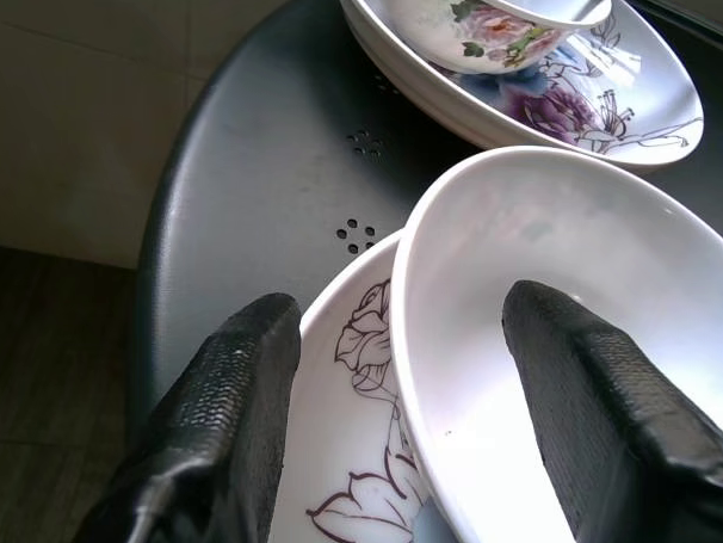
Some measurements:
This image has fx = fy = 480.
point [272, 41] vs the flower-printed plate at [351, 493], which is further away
Point [272, 41]
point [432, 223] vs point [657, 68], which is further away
Point [657, 68]
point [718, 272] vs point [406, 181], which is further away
Point [406, 181]
